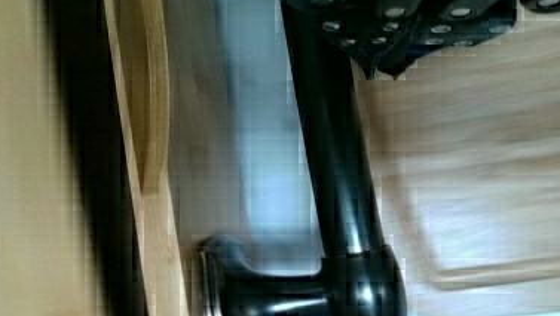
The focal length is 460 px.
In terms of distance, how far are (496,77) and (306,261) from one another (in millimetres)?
121

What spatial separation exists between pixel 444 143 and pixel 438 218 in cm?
3.4

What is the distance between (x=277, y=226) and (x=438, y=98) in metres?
0.10

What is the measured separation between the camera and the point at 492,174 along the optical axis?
200 mm

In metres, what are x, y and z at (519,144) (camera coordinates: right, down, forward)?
(0.104, -0.006, 0.199)

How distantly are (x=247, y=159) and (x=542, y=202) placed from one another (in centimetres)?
13.4

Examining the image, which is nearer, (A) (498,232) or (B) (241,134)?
(A) (498,232)

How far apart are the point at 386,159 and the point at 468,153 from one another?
3.5 centimetres

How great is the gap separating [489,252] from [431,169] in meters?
0.04

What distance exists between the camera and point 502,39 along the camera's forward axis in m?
0.20

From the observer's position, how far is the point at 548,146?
19.7 cm

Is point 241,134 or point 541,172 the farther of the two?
point 241,134

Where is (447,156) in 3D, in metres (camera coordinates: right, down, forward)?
(0.075, -0.001, 0.204)

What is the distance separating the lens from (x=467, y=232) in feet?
0.66

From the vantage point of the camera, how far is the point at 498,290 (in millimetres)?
196

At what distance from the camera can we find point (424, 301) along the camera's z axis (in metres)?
0.20

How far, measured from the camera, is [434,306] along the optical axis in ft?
0.66

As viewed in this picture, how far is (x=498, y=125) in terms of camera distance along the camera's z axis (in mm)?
201

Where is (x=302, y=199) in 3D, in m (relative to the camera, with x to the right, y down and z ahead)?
(0.011, 0.020, 0.222)

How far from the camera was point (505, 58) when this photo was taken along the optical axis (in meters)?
0.20
